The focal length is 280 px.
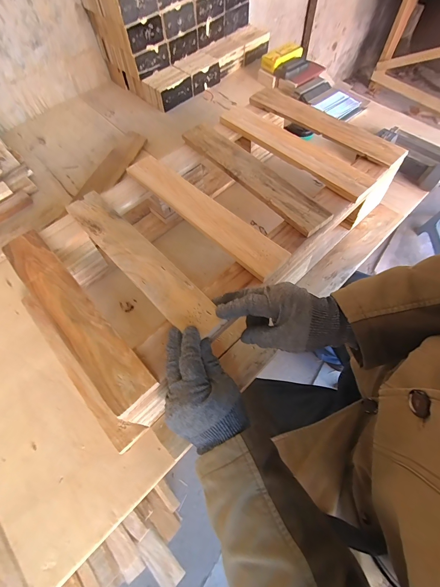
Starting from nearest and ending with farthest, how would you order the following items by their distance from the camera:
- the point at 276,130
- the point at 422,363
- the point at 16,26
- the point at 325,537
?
the point at 422,363
the point at 325,537
the point at 276,130
the point at 16,26

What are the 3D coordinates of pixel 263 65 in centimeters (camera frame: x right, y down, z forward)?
(12.9, -68.0, 82.2)

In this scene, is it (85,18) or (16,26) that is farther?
(85,18)

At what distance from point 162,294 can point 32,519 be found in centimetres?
35.4

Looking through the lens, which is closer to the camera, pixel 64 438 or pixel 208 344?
pixel 208 344

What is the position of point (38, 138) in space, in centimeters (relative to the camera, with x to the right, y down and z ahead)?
(-51.2, -43.8, 77.7)

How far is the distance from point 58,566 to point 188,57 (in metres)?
1.165

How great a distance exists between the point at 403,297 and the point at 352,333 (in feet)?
0.231

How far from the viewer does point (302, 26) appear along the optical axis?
1218 mm

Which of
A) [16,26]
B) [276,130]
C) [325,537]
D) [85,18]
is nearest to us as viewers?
[325,537]

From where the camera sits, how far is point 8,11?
2.147ft

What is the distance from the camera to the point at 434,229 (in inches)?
49.84

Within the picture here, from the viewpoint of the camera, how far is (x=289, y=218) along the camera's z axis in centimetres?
45.5

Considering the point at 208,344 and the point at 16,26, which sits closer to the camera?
the point at 208,344

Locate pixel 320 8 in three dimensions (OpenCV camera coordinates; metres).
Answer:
(0.444, -1.256, 1.214)

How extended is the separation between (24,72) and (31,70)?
1.9cm

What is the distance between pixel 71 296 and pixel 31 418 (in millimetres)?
219

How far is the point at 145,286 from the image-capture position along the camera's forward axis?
0.392 metres

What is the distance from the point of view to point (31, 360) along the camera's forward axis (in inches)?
19.05

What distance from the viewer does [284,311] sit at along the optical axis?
32.5 centimetres

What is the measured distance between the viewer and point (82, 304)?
38.1 centimetres

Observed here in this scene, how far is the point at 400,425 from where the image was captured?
243 millimetres

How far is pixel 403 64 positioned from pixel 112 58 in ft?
5.517
